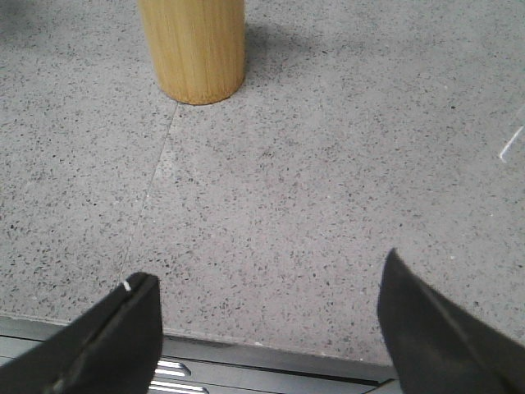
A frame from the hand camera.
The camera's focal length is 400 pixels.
lens-to-bamboo holder at (194, 36) distance (centimeters): 29
hand lateral shift for the bamboo holder at (194, 36) (centimeters; positive means left): +5
vertical aim offset for the bamboo holder at (194, 36), gripper frame (centimeters; use signs: + is up): +7
